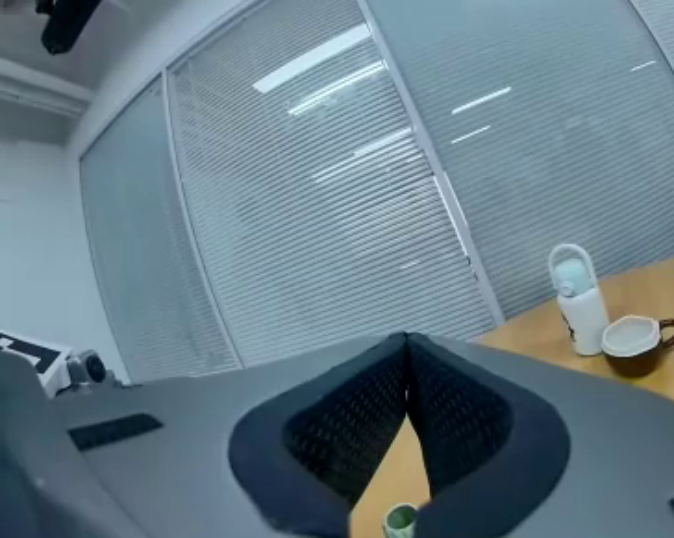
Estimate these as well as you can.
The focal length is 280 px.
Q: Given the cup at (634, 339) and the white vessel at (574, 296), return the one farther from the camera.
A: I think the white vessel.
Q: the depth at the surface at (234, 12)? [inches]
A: It's about 39.9 in away.
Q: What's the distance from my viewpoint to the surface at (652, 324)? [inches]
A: Roughly 10.5 in.
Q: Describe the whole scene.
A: A grey and black gripper fills the lower part of the view, with a light wooden tabletop beneath and behind it. A white bottle with a loop handle stands beside a brown and white cup on the right, and a small round container with a green inside is partly hidden near the gripper's tips. Behind the table are tall framed glass panels with horizontal blinds, reflecting the ceiling lights, and a white wall on the left.
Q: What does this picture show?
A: A dark gripper is held over a wooden table with a bottle and cups on it, in a room with large glass panels and blinds.
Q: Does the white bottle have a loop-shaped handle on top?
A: Yes, it does.
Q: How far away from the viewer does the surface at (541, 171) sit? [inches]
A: I'd say 27.5 in.
